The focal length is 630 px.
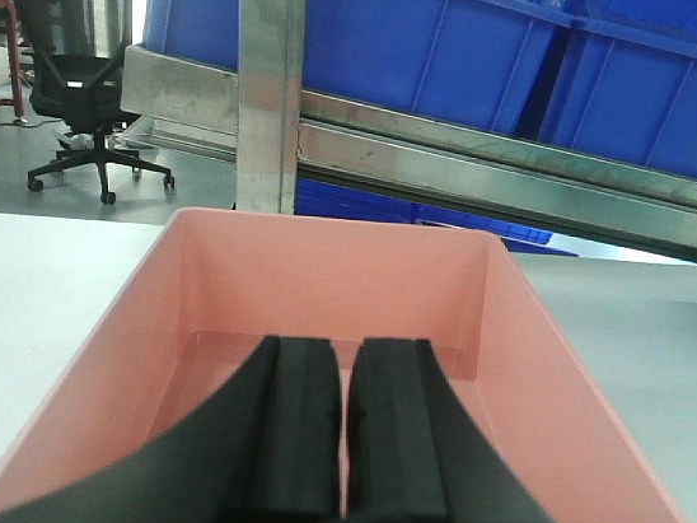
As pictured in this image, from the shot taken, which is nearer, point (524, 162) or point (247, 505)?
point (247, 505)

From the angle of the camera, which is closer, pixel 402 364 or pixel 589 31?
pixel 402 364

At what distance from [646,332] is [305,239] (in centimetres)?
34.1

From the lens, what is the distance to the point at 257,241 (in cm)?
46.0

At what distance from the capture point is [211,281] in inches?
18.64

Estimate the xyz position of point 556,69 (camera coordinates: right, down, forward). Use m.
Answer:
(0.245, -0.227, 0.747)

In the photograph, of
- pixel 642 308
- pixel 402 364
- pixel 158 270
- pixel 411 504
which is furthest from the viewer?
pixel 642 308

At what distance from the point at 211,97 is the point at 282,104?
0.10m

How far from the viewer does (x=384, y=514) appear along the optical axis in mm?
71

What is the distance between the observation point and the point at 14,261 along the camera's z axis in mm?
560

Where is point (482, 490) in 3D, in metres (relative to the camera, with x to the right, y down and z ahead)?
(0.015, 0.026, 0.072)

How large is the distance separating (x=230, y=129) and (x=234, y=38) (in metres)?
0.10

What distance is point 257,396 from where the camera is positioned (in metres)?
0.09

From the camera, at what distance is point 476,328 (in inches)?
19.03

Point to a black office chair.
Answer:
(82,96)

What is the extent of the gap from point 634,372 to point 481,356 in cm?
14.6

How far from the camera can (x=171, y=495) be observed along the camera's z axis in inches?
2.56

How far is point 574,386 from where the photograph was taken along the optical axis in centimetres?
32.4
